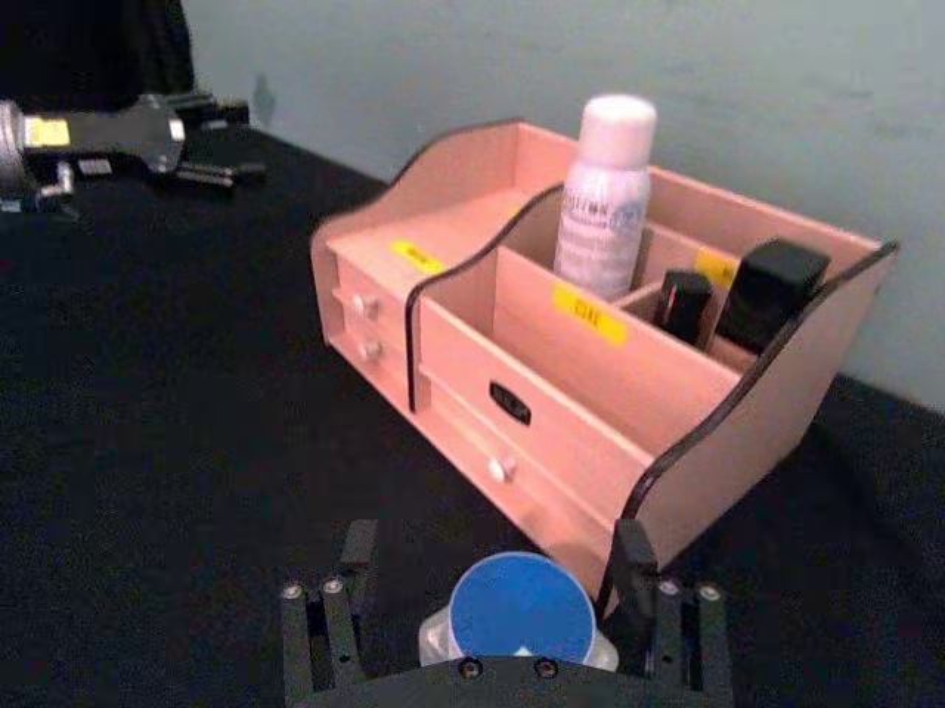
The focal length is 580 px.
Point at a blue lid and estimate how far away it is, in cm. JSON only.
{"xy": [517, 604], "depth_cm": 22.4}
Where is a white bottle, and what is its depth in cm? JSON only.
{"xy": [609, 177], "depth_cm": 28.3}
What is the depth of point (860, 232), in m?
0.39
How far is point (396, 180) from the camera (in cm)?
41.0
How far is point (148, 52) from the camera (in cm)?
89.3
